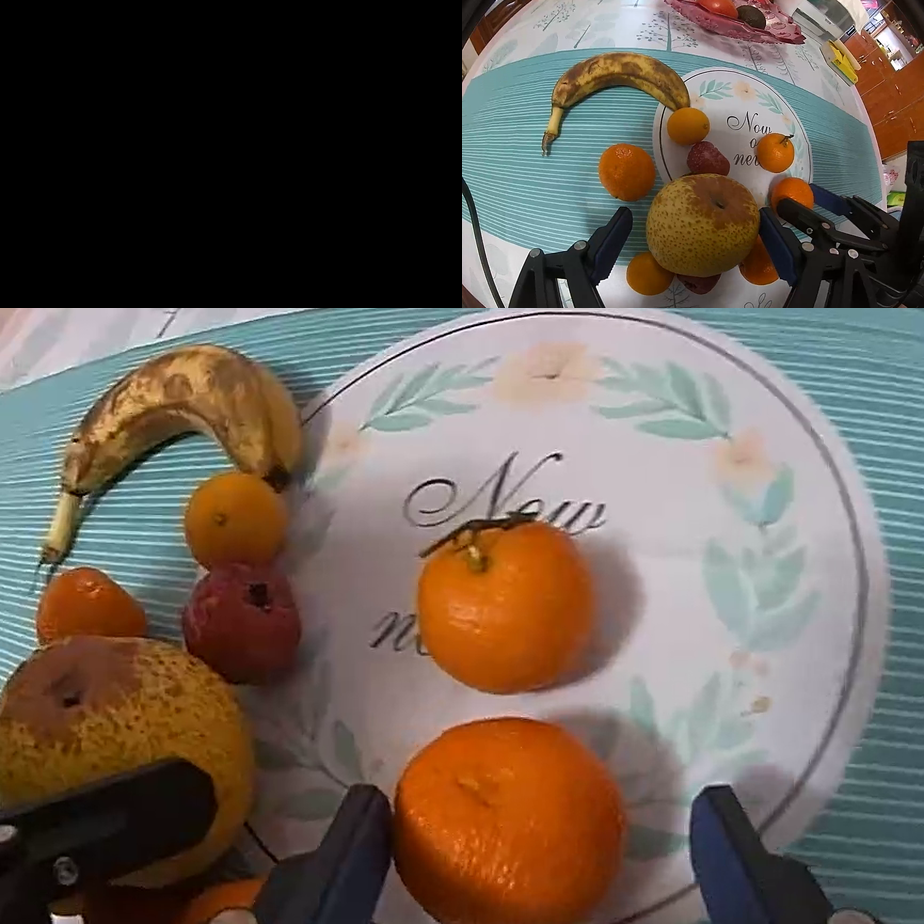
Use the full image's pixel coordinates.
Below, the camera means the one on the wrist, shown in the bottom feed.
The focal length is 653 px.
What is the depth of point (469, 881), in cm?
10.4
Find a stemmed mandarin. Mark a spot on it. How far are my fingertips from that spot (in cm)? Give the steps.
Where the fingertips would meet: pixel (545, 807), depth ≈ 12.9 cm
Stemmed mandarin: pixel (506, 606), depth ≈ 13.2 cm
Forward = object depth - fingertip depth = 13.2 - 12.9 = 0.3 cm
Right of the fingertips ≈ -0.8 cm
Down from the fingertips ≈ -4.1 cm
Distance = √(forward² + right² + down²) = √(0.3² + (-0.8)² + (-4.1)²) = 4.2 cm
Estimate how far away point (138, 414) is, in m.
0.212
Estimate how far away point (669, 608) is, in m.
0.157
